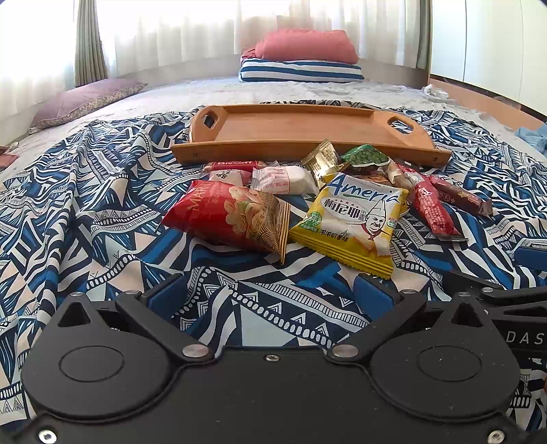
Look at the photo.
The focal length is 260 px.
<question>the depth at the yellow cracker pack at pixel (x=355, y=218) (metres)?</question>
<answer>0.177m</answer>
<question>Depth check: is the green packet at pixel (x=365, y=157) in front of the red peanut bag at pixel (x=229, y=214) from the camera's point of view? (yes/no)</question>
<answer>no</answer>
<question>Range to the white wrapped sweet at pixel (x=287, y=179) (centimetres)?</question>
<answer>22.6cm</answer>
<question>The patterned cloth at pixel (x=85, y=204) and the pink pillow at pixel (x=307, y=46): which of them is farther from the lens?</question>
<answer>the pink pillow</answer>
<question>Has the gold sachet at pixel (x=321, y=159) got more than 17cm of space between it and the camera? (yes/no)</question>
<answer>yes</answer>
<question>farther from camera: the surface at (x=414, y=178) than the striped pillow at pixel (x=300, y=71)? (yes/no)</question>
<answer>no</answer>
